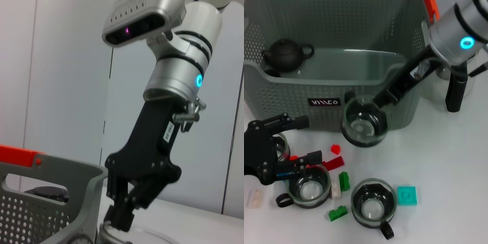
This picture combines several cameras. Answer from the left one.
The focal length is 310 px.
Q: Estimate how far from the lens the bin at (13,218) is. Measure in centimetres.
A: 44.4 centimetres
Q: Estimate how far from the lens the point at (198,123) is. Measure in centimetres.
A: 87.3 centimetres
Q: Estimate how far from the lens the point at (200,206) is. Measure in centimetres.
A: 86.8 centimetres
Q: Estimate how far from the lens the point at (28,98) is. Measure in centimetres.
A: 62.7 centimetres
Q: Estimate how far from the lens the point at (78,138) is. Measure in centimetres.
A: 83.8 centimetres
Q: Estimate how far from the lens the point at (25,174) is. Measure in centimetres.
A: 44.2 centimetres
